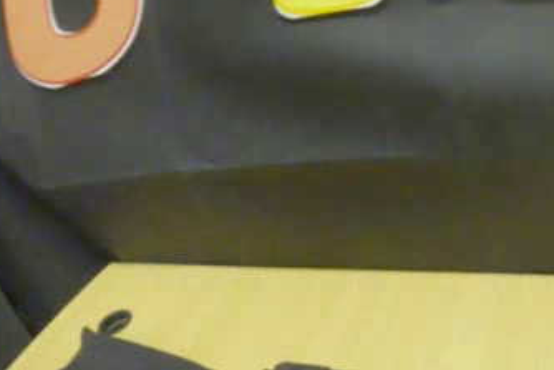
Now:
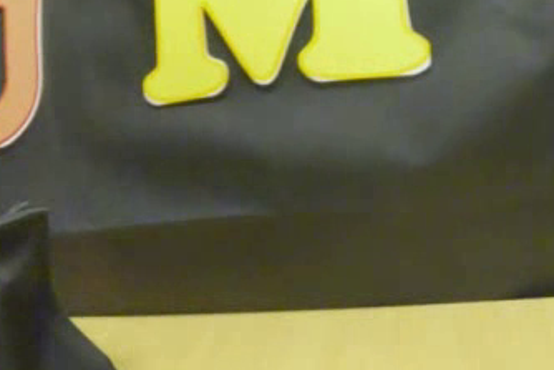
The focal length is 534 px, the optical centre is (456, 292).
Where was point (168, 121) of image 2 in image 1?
[307, 40]
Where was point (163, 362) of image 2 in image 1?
[293, 326]
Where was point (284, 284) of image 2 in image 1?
[454, 245]
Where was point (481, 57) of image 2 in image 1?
out of view
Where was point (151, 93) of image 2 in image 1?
[284, 4]
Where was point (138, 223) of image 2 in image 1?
[271, 165]
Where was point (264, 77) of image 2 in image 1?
out of view
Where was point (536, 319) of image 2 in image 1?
out of view
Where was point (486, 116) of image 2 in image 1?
out of view
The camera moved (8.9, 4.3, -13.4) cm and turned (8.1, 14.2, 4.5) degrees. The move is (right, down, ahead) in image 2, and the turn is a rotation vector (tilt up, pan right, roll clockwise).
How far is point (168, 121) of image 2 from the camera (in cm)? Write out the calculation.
Same point in image 1: (307, 40)
Lens distortion: too large to triangulate
Depth by eye ≈ 56.3 cm
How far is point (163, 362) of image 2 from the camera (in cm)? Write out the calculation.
Same point in image 1: (293, 326)
Lens distortion: too large to triangulate
Depth by eye ≈ 64.7 cm
